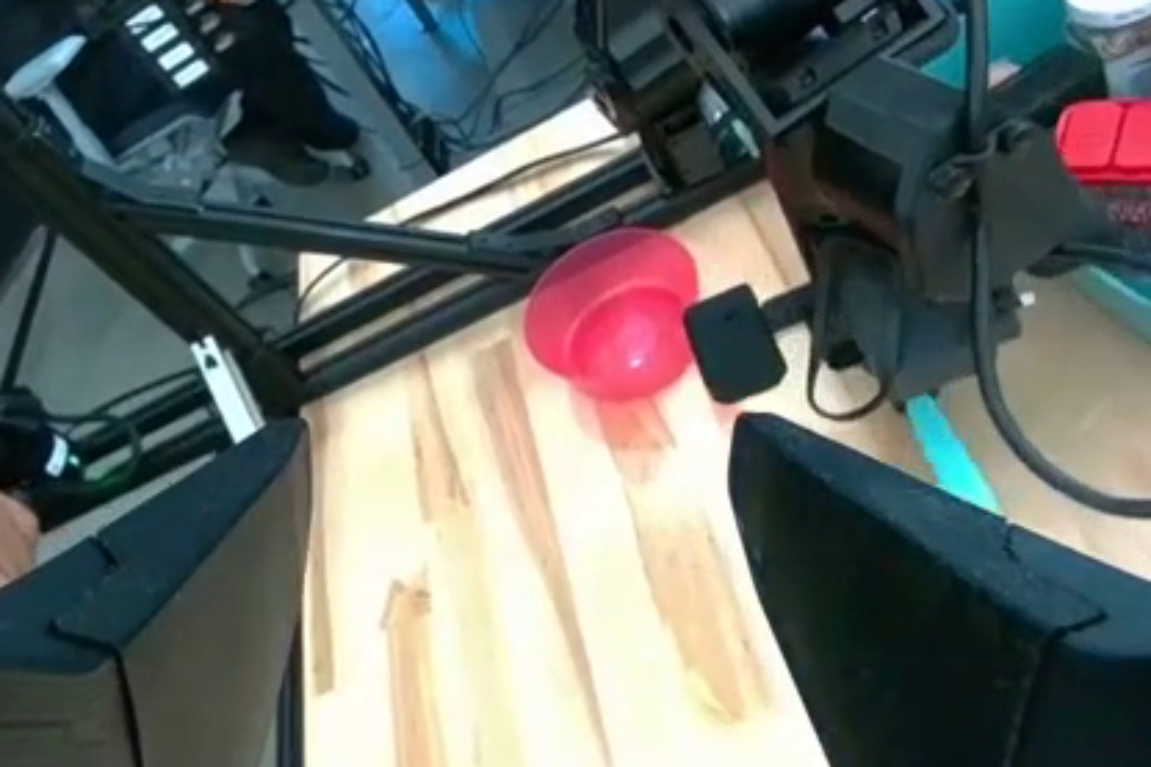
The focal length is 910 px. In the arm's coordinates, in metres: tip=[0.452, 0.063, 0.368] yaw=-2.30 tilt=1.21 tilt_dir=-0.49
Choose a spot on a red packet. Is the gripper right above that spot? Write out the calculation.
Red packet: pixel (1141, 137)
Going straight down, the gripper lands: below the image
Error right in the image ≈ 0.181 m
Error up in the image ≈ 0.284 m
Image right, in the arm's axes = (cos(yaw), sin(yaw)) = (cos(-2.30), sin(-2.30)) = (-0.666, -0.746)
Image up, in the arm's axes = (-sin(yaw), cos(yaw)) = (0.746, -0.666)
Move = error right × image right + error up × image up = 0.181 × (-0.666, -0.746) + 0.284 × (0.746, -0.666) = (0.091, -0.324) m
Goal = tip + move = (0.452, 0.063) + (0.091, -0.324) = (0.543, -0.261) m
Length of the move = √(0.091² + (-0.324)²) = 0.337 m
Lined up (within 0.02 m)? 0.337 ≥ 0.02, so no
